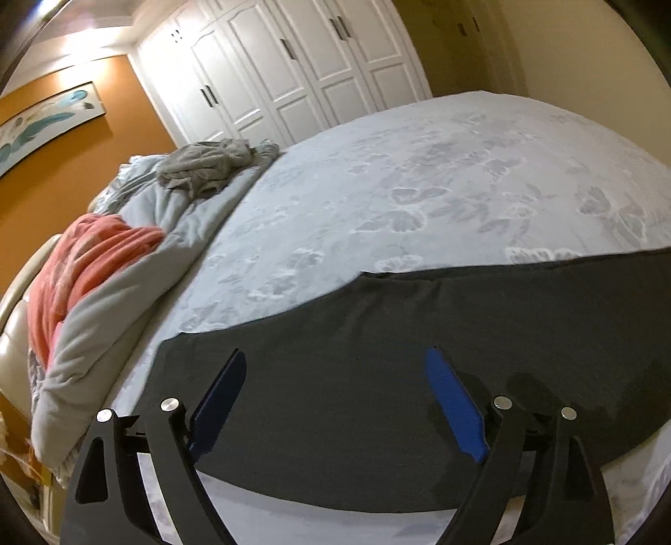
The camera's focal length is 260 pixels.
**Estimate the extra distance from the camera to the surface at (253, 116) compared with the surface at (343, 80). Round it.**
26 cm

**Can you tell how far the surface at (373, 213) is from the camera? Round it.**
41 cm

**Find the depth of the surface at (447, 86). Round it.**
291 cm

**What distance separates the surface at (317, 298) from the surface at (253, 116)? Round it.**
228 cm

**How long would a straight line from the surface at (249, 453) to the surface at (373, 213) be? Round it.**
37 cm

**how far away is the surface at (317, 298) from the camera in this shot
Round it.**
30 cm

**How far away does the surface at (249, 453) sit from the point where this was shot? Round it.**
17 cm

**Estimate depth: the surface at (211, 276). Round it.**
51 cm

